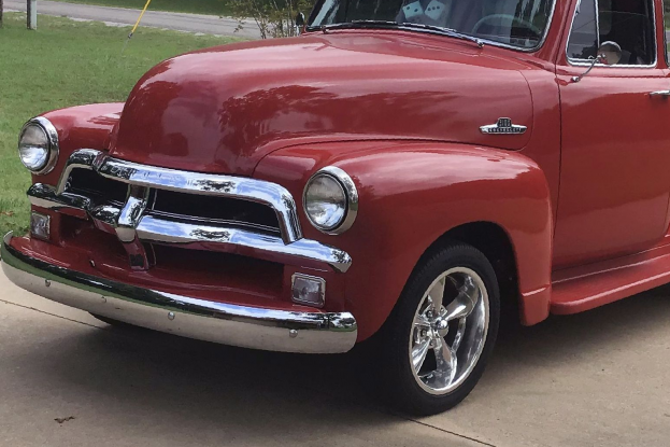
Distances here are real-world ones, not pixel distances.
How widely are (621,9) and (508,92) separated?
1172 millimetres

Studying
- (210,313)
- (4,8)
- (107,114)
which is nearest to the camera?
(210,313)

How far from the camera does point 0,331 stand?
18.6 ft

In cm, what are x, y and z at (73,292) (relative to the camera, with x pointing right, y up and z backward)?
(-100, -26, -460)

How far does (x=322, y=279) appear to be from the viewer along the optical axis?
4.24 metres

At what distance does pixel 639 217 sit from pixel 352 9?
1788 millimetres

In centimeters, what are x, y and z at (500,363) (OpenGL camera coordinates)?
(78, -66, -553)

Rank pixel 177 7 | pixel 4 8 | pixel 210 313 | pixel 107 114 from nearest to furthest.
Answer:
pixel 210 313 → pixel 107 114 → pixel 4 8 → pixel 177 7

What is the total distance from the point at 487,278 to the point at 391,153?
0.73m

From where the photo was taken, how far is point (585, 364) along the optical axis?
5.58m

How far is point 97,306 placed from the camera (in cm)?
452

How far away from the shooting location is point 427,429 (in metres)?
4.62

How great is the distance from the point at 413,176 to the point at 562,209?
1266 mm

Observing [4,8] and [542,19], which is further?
[4,8]

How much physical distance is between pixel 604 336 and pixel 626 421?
4.41 feet

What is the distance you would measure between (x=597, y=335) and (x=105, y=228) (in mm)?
2787

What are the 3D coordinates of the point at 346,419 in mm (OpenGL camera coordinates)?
(48, -767, -4674)

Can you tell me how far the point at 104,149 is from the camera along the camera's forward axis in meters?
4.97

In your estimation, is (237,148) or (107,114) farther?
(107,114)

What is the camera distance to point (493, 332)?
4.91 meters

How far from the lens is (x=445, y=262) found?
456 centimetres

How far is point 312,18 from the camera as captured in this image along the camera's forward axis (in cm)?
611
